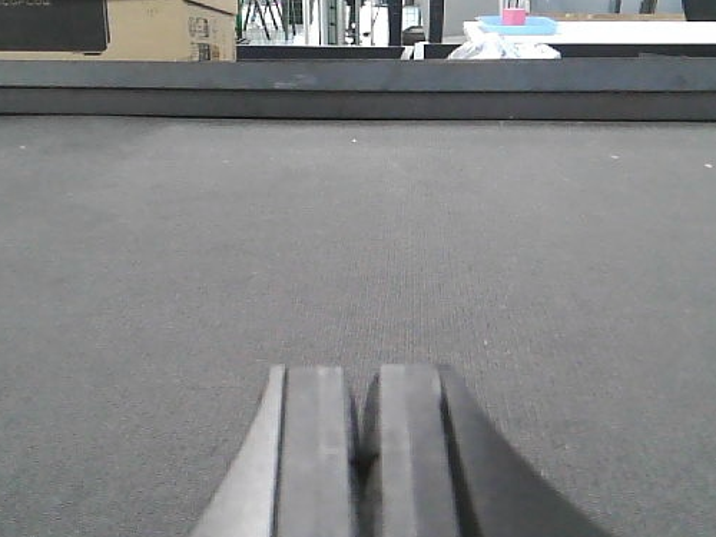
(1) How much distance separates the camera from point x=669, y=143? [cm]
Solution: Looks like 83.5 cm.
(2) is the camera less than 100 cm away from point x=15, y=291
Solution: yes
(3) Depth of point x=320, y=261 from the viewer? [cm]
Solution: Roughly 56.6 cm.
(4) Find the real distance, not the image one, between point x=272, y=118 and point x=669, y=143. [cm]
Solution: ~52.5 cm
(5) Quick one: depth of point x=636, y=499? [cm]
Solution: I'd say 32.1 cm.
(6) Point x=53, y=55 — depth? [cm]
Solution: The camera is 103.1 cm from point x=53, y=55.
